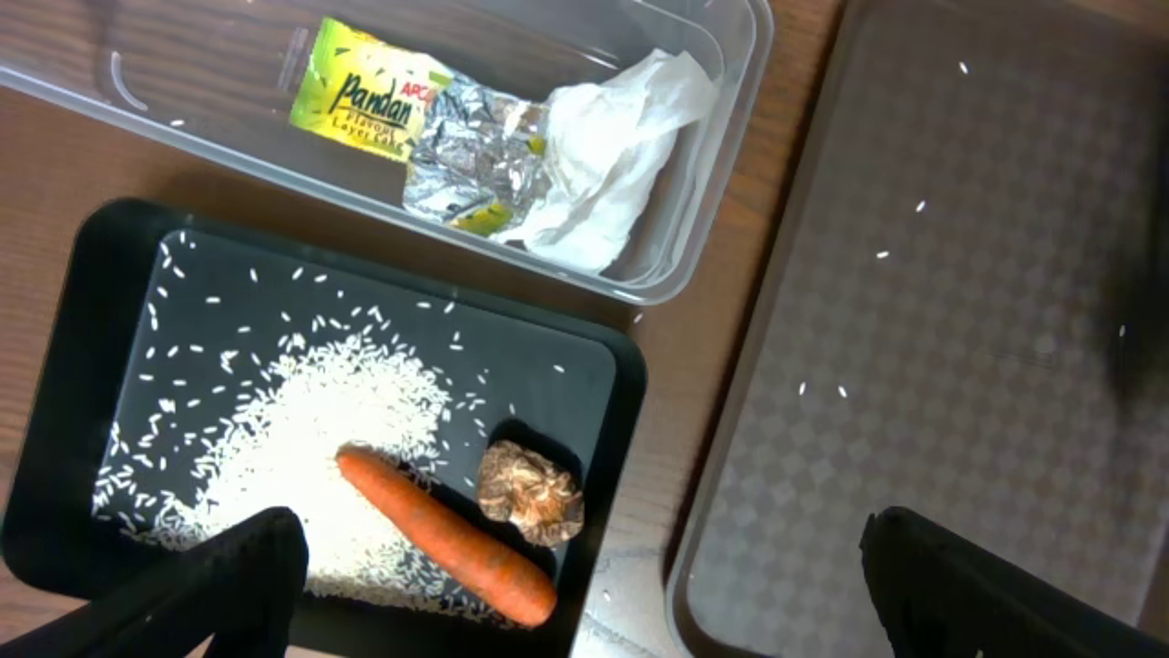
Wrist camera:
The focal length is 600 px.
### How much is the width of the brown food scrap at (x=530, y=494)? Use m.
Approximately 0.04 m.

